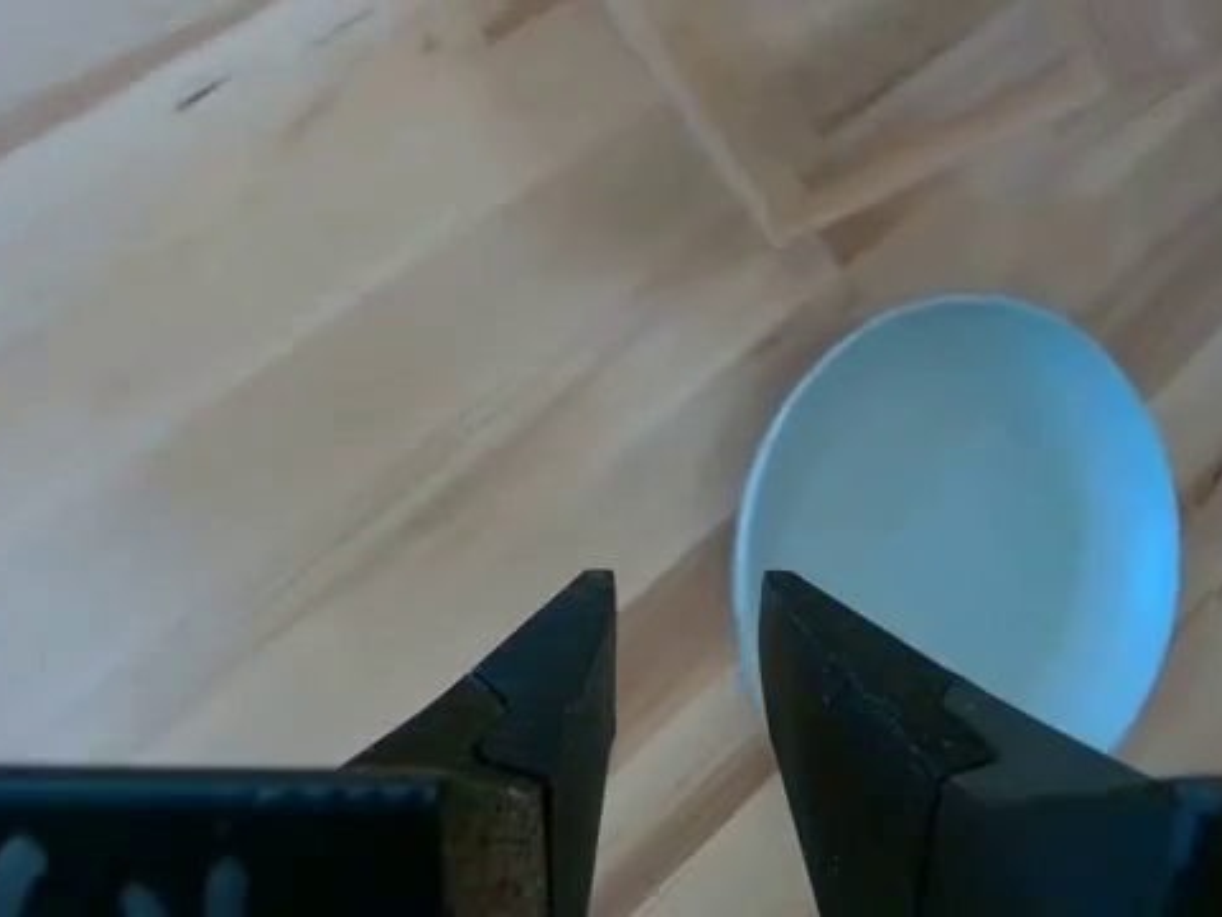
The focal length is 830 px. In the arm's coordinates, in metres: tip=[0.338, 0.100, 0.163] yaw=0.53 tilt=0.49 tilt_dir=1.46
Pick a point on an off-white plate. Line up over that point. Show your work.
Off-white plate: at (961, 487)
Going straight down, the gripper lands at: (500, 543)
Error right in the image ≈ 0.185 m
Error up in the image ≈ 0.018 m
Image right, in the arm's axes = (cos(yaw), sin(yaw)) = (cos(0.53), sin(0.53)) = (0.863, 0.506)
Image up, in the arm's axes = (-sin(yaw), cos(yaw)) = (-0.506, 0.863)
Move = error right × image right + error up × image up = 0.185 × (0.863, 0.506) + 0.018 × (-0.506, 0.863) = (0.151, 0.109) m
Target = tip + move = (0.338, 0.100) + (0.151, 0.109) = (0.489, 0.209) m
Length of the move = √(0.151² + 0.109²) = 0.186 m
Lined up already (within 0.02 m)? 0.186 ≥ 0.02, so no
